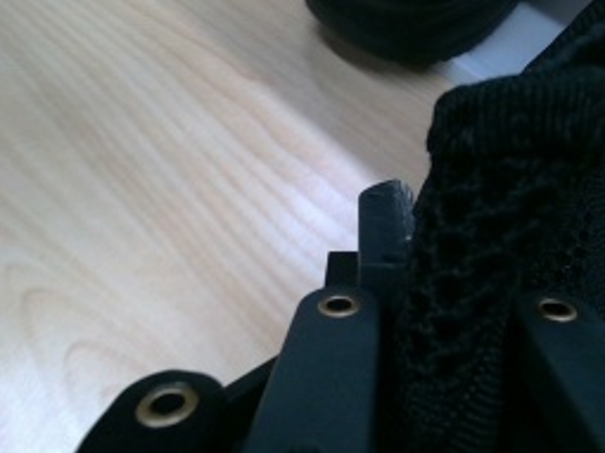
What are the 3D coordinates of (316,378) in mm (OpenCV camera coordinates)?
(2, 18, 62)

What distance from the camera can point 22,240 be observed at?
215 millimetres

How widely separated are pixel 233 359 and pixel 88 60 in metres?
0.17

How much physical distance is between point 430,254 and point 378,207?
5.6 cm

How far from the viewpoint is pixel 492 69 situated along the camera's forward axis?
0.776 feet

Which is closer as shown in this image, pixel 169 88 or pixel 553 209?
pixel 553 209

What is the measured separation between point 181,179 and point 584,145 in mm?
187

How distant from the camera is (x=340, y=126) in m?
0.23

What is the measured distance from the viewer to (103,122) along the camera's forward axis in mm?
245

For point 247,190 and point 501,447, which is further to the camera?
point 247,190

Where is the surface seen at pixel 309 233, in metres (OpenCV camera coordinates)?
(0.004, 0.003, 0.206)

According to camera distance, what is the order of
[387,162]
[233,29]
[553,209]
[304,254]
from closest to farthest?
[553,209]
[304,254]
[387,162]
[233,29]

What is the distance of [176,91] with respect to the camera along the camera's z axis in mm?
252

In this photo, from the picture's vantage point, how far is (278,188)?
21.9cm

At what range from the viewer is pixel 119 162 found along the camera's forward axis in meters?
0.23

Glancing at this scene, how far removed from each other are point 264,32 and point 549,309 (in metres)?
0.24

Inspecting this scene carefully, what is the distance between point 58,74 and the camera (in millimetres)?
263

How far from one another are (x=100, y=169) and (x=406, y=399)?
0.637 ft

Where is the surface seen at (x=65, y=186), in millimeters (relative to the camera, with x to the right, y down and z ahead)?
(-97, -17, 227)

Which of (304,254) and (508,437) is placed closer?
(508,437)

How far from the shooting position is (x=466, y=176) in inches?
2.54

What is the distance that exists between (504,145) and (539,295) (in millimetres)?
28

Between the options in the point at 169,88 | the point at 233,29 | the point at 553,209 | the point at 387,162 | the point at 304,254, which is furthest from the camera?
the point at 233,29
